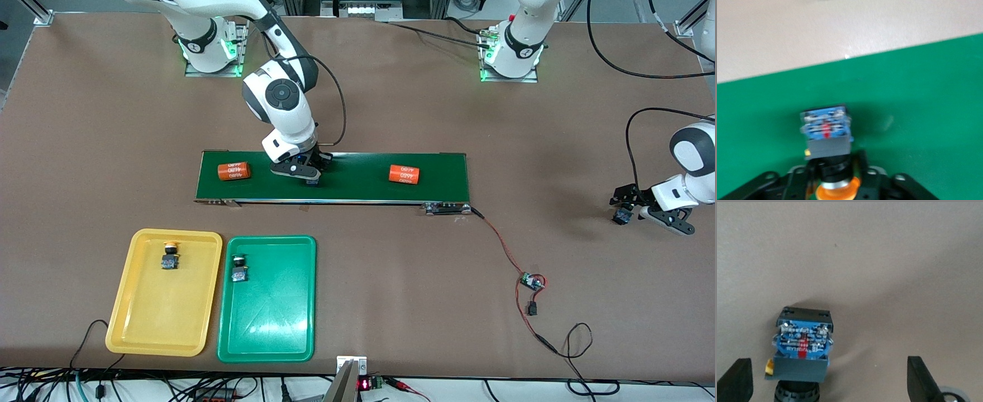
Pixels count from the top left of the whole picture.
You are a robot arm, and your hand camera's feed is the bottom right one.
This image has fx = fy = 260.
- Lateral offset, tool tip to the green-capped button seen at (802, 346)? Reply in plain English.
- In the left-right direction, the green-capped button seen at (802, 346) is displaced from the claw by 1.8 cm to the left.
- vertical gripper-frame offset to the green-capped button seen at (802, 346)? Reply in plain English.
- In the wrist camera image, the vertical offset of the green-capped button seen at (802, 346) from the gripper's pointing line is 1.1 cm up.
